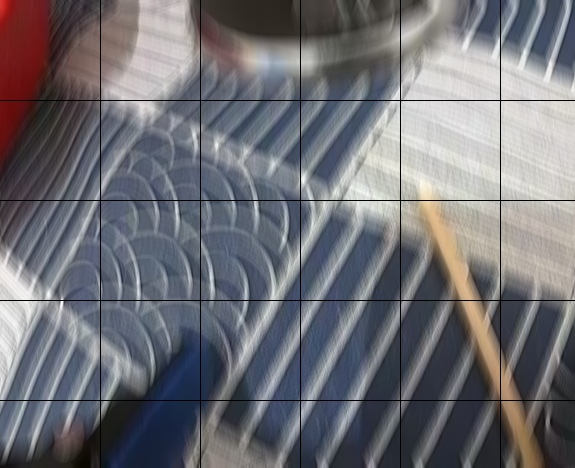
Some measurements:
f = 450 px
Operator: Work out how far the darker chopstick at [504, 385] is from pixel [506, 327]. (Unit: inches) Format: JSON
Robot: {"value_in": 0.6}
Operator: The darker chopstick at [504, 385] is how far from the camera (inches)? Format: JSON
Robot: {"value_in": 4.0}
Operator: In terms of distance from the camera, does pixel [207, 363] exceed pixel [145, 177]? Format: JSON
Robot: {"value": false}
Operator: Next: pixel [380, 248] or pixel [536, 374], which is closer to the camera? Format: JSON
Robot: {"value": "pixel [536, 374]"}
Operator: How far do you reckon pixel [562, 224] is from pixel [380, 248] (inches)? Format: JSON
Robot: {"value_in": 2.1}
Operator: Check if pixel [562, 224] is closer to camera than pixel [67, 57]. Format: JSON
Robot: {"value": true}
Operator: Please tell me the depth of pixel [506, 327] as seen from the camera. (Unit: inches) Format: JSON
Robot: {"value_in": 4.2}
